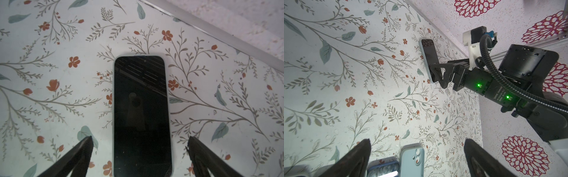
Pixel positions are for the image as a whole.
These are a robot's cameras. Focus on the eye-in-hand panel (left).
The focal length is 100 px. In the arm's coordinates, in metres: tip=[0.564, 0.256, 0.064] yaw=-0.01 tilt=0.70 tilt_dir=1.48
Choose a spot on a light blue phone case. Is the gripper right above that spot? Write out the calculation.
Light blue phone case: at (113, 107)
Going straight down, the gripper lands at: (138, 133)
Offset right in the picture ≈ -0.033 m
Offset up in the picture ≈ 0.033 m
Picture right, in the arm's axes = (cos(yaw), sin(yaw)) = (cos(-0.01), sin(-0.01)) = (1.000, -0.010)
Picture up, in the arm's axes = (-sin(yaw), cos(yaw)) = (0.010, 1.000)
Move = offset right · picture right + offset up · picture up = -0.033 · (1.000, -0.010) + 0.033 · (0.010, 1.000) = (-0.033, 0.033) m
Goal = tip + move = (0.564, 0.256) + (-0.033, 0.033) = (0.531, 0.289) m
Distance to move = √((-0.033)² + 0.033²) = 0.047 m
Lined up (within 0.02 m)? 0.047 ≥ 0.02, so no
